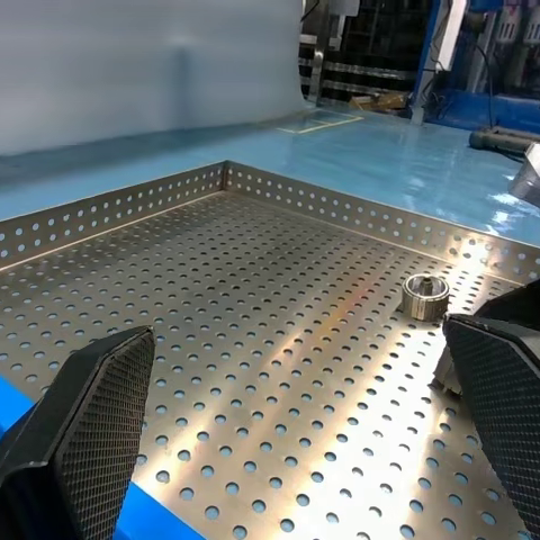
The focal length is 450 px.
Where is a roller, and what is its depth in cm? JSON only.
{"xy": [423, 297], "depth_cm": 33.2}
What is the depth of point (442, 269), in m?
0.427
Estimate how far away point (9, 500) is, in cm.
5.9
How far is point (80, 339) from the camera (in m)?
0.285
